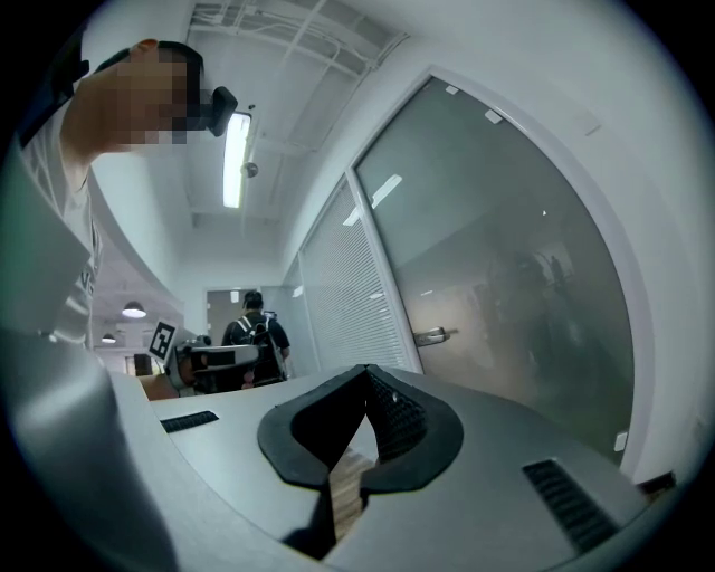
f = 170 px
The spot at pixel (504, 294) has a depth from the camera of 441 mm.
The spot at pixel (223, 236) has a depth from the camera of 2376 mm.
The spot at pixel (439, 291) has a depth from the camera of 636 mm.
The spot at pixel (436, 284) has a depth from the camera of 646 mm.
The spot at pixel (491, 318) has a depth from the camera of 481 mm.
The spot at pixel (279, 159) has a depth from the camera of 1778 mm.
